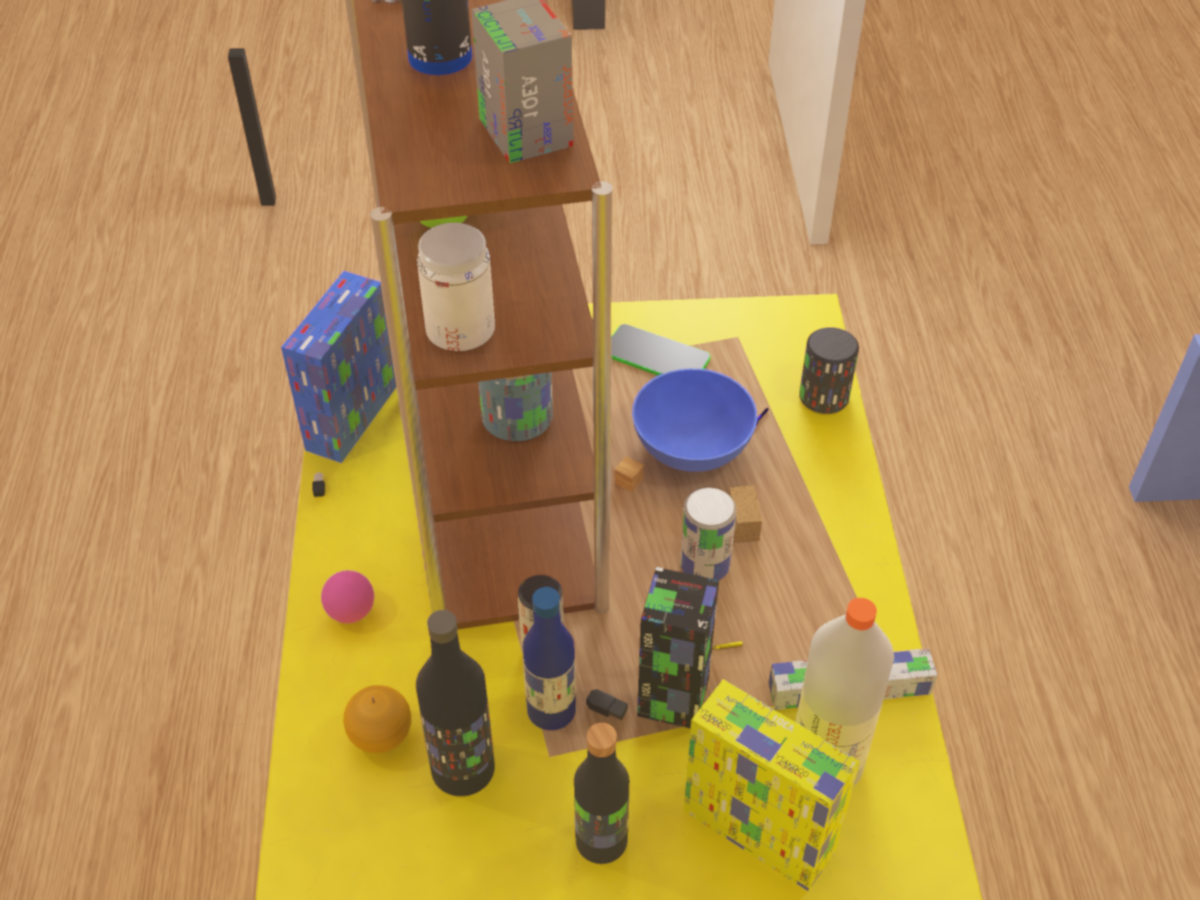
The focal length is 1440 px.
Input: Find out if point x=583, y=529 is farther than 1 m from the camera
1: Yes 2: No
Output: 1: Yes
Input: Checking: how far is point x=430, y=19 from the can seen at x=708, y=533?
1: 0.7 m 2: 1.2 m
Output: 1: 0.7 m
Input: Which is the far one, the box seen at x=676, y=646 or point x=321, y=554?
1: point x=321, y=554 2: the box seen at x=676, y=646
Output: 1: point x=321, y=554
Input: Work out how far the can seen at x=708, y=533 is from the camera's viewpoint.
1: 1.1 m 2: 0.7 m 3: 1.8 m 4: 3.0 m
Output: 3: 1.8 m
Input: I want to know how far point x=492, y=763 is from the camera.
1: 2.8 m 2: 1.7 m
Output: 2: 1.7 m
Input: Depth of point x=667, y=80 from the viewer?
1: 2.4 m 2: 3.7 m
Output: 2: 3.7 m
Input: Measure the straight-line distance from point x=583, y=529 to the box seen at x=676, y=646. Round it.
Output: 0.3 m
